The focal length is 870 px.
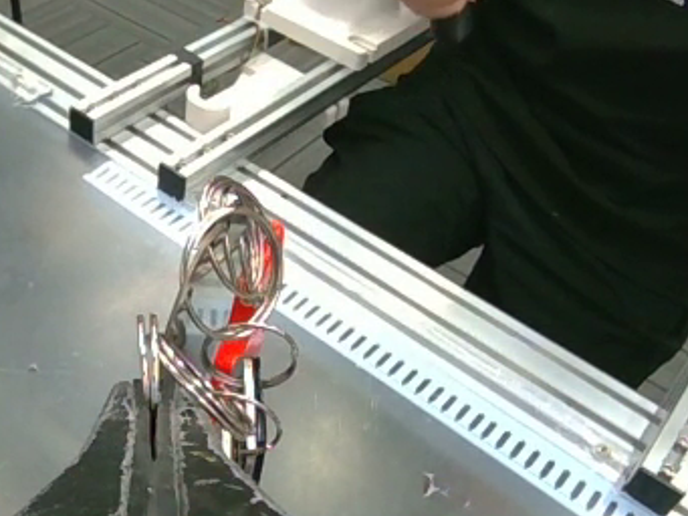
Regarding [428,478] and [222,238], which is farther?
[428,478]

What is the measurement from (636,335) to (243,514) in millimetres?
917

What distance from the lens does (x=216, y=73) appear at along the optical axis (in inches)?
34.03

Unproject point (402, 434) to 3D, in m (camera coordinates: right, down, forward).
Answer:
(0.036, 0.120, 0.609)

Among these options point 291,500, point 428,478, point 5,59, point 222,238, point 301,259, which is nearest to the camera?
point 222,238

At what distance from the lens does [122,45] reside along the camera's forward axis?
2.351m

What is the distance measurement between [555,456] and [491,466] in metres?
0.048

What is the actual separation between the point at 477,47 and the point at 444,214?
18.6 cm

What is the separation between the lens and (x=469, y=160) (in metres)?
0.939

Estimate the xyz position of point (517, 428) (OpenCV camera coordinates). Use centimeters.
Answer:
(11.5, 11.9, 63.5)

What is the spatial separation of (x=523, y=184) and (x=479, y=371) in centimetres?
32.1

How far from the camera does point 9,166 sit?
2.391 feet

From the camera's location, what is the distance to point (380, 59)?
2.983 feet

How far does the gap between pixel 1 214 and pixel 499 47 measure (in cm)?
52.7

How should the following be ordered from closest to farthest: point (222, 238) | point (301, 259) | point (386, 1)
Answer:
point (222, 238)
point (301, 259)
point (386, 1)

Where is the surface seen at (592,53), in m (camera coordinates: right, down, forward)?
(0.218, -0.186, 0.862)

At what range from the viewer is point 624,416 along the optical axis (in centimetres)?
66.6

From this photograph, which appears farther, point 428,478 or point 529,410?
point 529,410

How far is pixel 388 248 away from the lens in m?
0.746

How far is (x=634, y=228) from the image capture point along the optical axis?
0.925 m

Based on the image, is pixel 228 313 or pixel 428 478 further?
pixel 428 478

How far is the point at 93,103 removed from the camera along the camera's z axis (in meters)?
0.769

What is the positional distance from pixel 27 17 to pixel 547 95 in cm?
190.5
